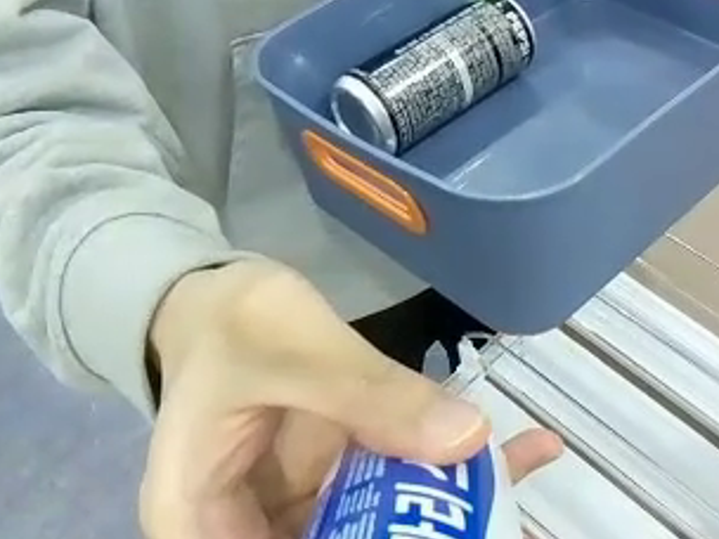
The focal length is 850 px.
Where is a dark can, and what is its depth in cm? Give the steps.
Pixel: (419, 86)
Edge pixels: (414, 36), (458, 115)
Span in the image = √((458 - 414)² + (115 - 36)²) = 90 px
Actual span ≈ 5.1 cm
Distance = focal length · actual span / span in the image = 850 · 5.1 / 90 = 48.2 cm
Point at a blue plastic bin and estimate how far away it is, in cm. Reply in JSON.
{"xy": [497, 216], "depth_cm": 32.1}
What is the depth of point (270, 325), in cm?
22.7
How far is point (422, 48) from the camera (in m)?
0.446
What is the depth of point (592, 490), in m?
0.583
